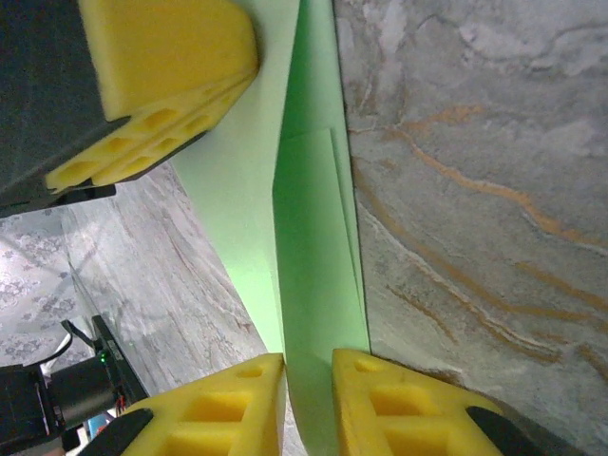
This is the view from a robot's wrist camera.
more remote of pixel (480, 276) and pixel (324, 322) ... Pixel (324, 322)
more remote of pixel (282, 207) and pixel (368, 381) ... Pixel (282, 207)
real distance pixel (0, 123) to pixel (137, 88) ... 0.029 metres
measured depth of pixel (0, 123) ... 0.075 metres
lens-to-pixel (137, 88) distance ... 0.074 metres
